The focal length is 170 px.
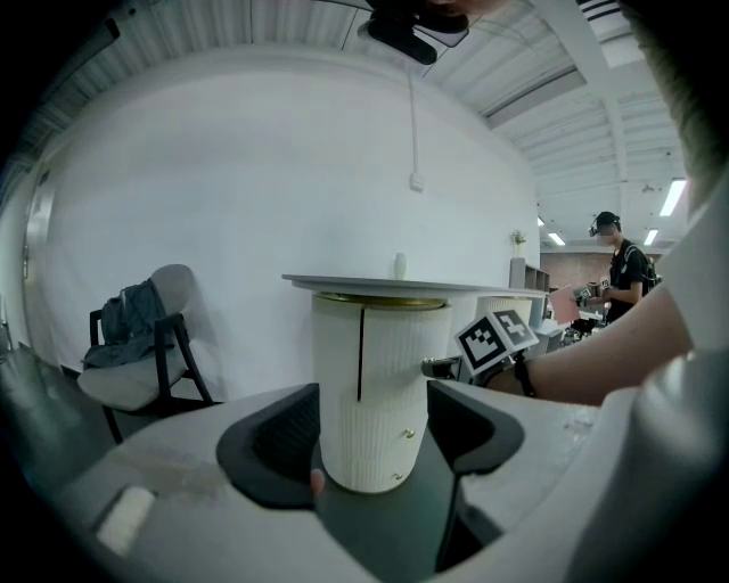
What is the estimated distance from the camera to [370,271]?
787mm

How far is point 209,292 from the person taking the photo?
0.559 metres

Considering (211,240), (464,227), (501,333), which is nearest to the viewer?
(501,333)

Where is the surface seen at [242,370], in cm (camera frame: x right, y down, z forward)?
(-57.8, 34.5, 64.7)

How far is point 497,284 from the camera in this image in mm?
1148

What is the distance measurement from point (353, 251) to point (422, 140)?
2.632 feet

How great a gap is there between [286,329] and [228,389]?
449 mm

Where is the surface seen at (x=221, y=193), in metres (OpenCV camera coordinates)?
(-0.605, -0.425, 0.518)

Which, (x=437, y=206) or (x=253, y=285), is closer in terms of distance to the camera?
(x=253, y=285)

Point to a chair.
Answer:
(128, 386)

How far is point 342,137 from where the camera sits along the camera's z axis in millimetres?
640

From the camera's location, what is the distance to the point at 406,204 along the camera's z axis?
79.9cm

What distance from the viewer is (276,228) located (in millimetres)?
624

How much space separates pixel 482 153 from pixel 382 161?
0.940 metres

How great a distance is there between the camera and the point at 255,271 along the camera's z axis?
0.620 m

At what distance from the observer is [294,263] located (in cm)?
67.0

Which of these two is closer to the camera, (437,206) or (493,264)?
(437,206)

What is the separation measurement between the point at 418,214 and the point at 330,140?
566 mm
